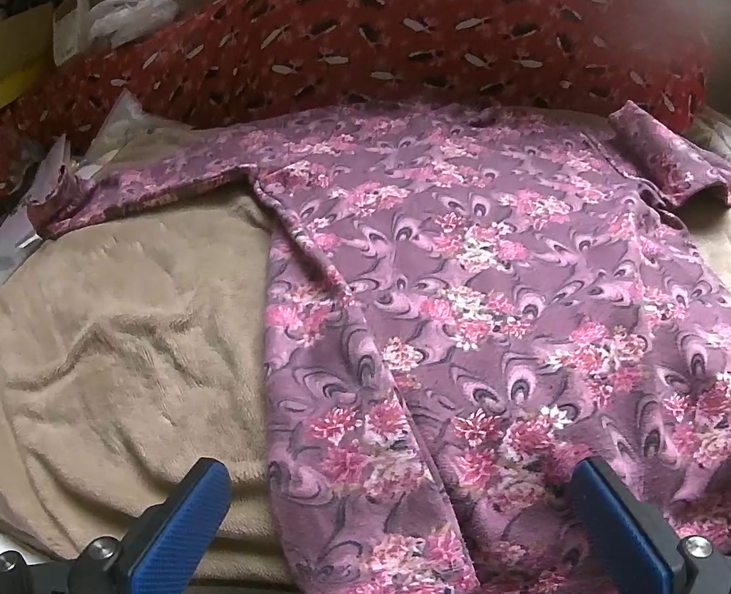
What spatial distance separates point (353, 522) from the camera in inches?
6.29

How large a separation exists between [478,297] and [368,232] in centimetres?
9.4

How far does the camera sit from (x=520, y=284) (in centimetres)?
25.4

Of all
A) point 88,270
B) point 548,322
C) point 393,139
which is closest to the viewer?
point 548,322

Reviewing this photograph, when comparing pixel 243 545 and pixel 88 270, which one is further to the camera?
pixel 88 270

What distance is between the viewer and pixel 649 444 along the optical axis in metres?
0.167

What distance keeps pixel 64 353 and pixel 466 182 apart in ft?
1.151

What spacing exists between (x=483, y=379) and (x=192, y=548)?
16.2 centimetres

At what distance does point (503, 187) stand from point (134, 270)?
0.317 metres

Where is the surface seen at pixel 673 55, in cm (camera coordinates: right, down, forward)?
(49.5, -43.3, 44.7)

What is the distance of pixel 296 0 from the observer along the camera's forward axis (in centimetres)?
50.0

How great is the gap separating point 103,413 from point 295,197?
8.75 inches

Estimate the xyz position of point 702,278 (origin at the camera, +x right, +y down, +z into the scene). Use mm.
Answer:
(268, -24, 245)

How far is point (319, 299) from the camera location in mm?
238

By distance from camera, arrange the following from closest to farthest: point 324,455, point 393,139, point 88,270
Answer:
point 324,455, point 88,270, point 393,139

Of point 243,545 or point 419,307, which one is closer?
point 243,545

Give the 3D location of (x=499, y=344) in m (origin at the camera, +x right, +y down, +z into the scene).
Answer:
(0.074, 0.026, 0.216)

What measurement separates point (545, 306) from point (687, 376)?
105 millimetres

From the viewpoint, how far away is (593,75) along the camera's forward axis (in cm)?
51.3

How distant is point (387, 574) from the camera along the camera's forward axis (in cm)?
14.7

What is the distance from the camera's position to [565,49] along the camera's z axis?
1.635 ft

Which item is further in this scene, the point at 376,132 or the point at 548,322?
the point at 376,132

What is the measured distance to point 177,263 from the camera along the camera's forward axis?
0.292m
